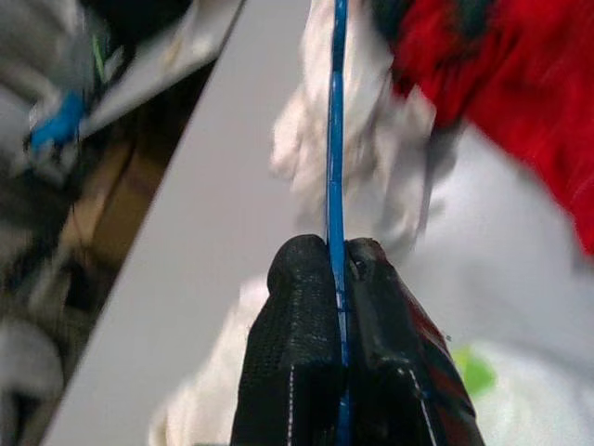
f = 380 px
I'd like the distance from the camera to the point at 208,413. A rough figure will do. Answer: Roughly 30 cm.
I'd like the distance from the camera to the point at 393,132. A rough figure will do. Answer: Roughly 33 cm.
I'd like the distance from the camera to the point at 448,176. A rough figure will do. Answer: Roughly 33 cm.
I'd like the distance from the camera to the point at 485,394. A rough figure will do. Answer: Roughly 22 cm.
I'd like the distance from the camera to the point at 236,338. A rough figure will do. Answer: Roughly 34 cm.
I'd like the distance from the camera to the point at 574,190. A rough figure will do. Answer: Roughly 26 cm.
